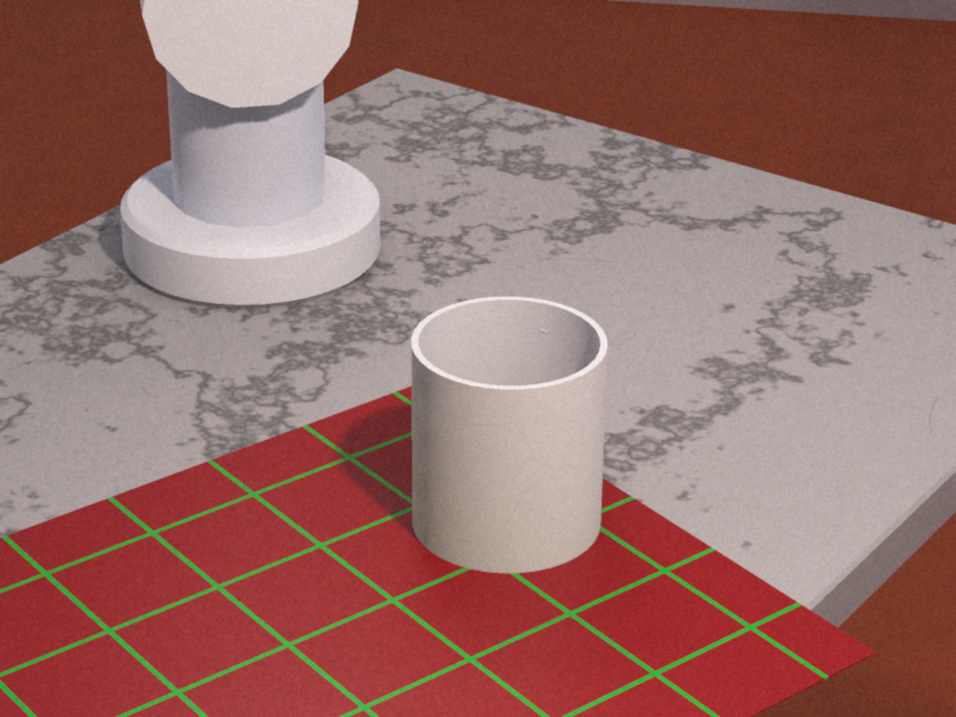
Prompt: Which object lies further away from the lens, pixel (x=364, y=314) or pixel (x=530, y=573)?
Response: pixel (x=364, y=314)

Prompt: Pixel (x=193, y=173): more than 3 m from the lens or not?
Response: no

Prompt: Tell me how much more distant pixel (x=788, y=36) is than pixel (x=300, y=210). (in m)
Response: 2.87 m

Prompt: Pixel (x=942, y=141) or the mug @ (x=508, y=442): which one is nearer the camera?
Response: the mug @ (x=508, y=442)

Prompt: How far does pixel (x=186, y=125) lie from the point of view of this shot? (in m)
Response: 1.26 m

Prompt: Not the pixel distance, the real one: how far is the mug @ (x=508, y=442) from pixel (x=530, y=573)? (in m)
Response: 0.07 m

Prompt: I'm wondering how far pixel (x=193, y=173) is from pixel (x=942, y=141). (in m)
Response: 2.64 m

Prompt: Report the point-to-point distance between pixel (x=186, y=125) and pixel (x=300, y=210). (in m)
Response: 0.08 m

